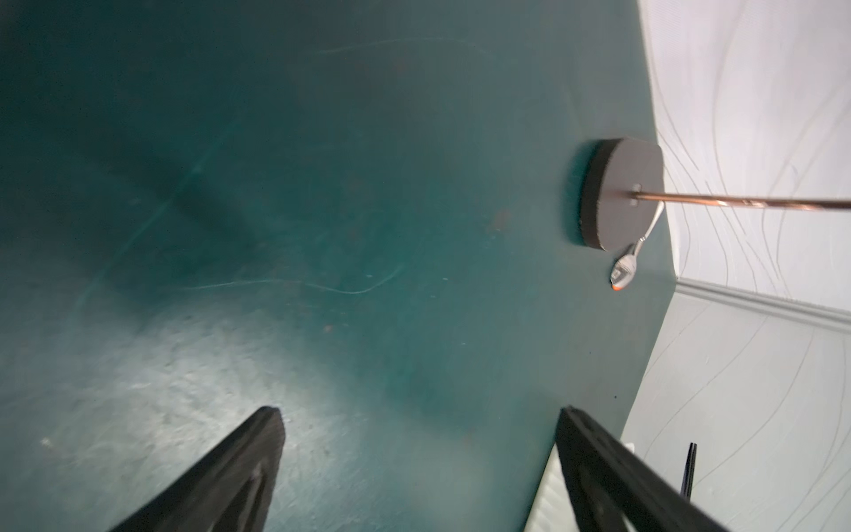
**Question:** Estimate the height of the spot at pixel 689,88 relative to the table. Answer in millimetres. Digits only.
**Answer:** 32

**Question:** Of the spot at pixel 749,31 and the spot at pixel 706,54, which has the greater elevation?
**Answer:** spot at pixel 749,31

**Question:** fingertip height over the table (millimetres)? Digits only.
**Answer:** 84

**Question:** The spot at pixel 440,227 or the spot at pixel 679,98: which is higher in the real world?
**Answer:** spot at pixel 679,98

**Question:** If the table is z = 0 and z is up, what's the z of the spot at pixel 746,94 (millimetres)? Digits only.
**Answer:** 83

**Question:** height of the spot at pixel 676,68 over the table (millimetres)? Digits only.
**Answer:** 21

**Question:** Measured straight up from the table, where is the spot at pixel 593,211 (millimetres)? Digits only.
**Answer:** 16

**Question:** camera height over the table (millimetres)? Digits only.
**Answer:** 146

